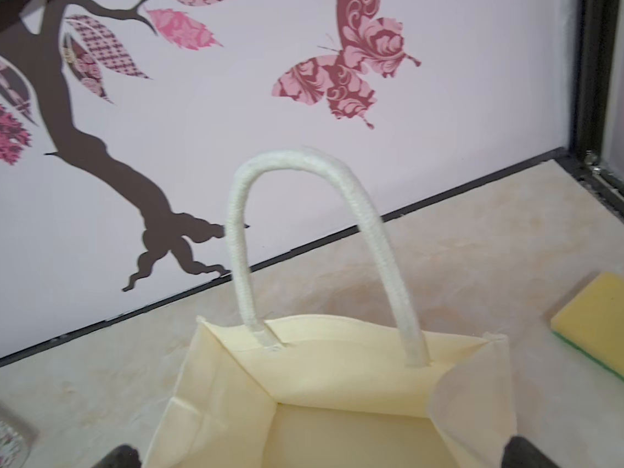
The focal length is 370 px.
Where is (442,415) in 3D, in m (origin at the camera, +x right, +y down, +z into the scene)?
(0.067, 0.087, 0.184)

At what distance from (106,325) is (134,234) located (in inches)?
7.61

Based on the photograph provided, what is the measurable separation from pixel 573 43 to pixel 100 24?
556 mm

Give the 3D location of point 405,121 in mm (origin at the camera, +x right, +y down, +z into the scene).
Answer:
(129, -143, 511)

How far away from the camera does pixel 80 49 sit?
445mm

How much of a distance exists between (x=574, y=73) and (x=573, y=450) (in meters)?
0.41

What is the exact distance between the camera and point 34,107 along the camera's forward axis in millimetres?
477

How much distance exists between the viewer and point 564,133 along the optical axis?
0.52 meters

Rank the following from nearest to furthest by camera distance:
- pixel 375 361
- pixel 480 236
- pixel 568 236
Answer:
pixel 375 361 < pixel 568 236 < pixel 480 236

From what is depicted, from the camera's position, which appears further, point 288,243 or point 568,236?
point 288,243

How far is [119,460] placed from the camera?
84 millimetres

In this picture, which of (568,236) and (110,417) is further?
(110,417)

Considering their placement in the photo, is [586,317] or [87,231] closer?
[586,317]

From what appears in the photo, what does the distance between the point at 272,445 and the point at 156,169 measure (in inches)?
14.79

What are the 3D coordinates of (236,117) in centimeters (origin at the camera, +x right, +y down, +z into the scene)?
(-10.0, -14.3, 50.0)

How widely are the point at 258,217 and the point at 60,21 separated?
315 mm

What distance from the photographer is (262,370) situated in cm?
32.3

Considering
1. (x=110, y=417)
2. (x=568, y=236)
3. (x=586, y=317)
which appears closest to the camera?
(x=586, y=317)

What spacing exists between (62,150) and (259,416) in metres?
0.42

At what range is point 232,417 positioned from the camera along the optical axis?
0.990 feet

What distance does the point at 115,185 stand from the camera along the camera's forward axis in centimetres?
54.3

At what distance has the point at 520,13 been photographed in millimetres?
445

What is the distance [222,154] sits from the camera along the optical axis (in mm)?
528
